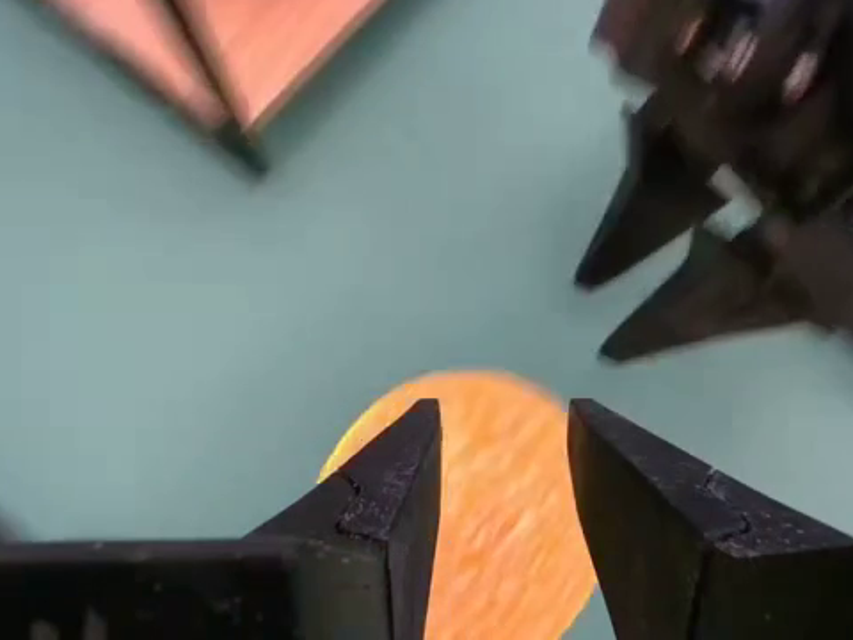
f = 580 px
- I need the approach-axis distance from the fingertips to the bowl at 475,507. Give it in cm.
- about 11.1 centimetres
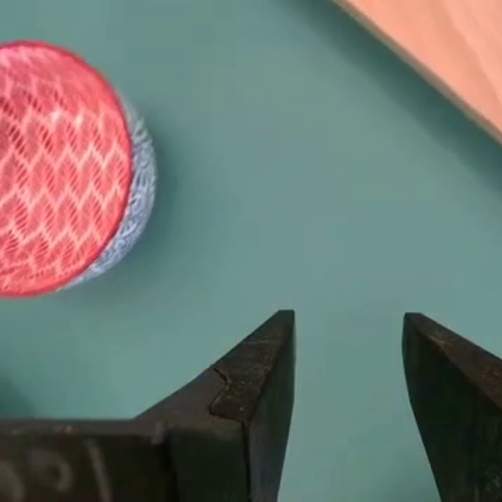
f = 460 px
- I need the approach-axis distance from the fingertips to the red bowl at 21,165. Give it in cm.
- about 16.6 centimetres
